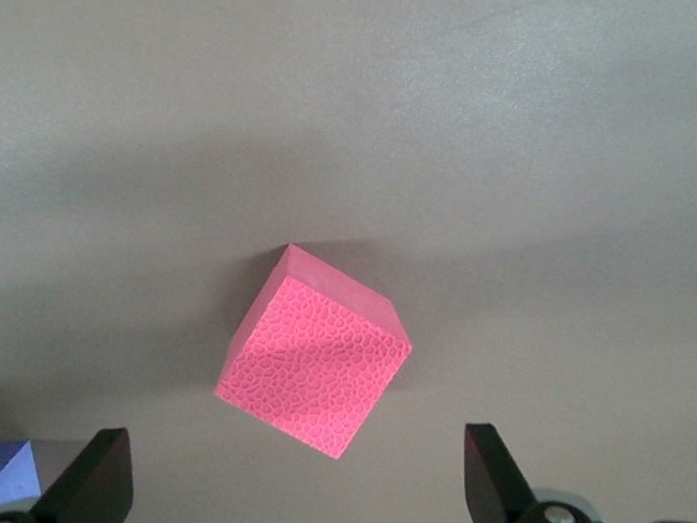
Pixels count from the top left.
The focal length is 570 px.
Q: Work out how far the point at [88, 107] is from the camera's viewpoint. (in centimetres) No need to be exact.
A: About 26 centimetres
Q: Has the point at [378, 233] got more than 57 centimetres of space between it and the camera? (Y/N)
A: N
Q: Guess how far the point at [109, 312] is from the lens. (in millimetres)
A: About 284 millimetres
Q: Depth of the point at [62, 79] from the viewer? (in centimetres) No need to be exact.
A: About 26 centimetres
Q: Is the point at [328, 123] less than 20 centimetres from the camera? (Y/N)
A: N
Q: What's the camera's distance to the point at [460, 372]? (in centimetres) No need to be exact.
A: About 31 centimetres
